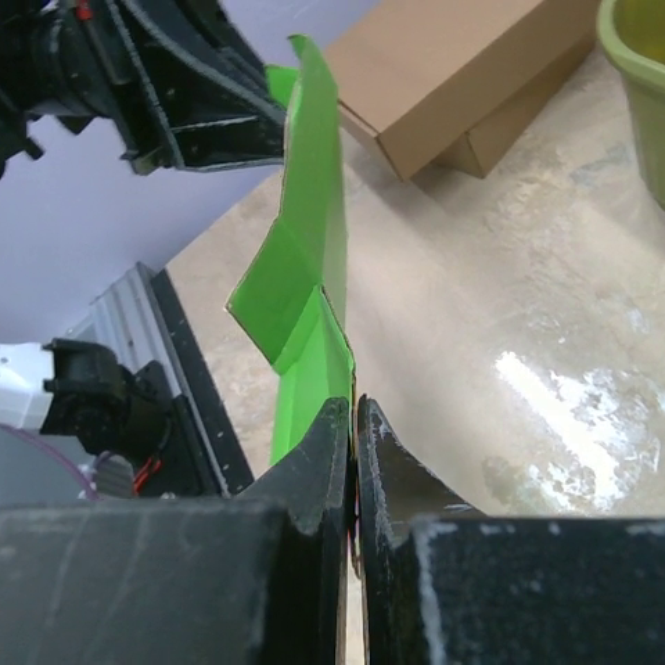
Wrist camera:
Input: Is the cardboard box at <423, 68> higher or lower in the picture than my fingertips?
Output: In the picture, the cardboard box at <423, 68> appears higher than the fingertips.
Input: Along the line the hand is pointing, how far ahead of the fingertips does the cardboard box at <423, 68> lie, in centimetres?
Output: The cardboard box at <423, 68> is 41.6 cm ahead.
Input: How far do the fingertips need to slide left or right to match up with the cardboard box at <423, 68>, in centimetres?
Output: Probably 5.8 cm to the right.
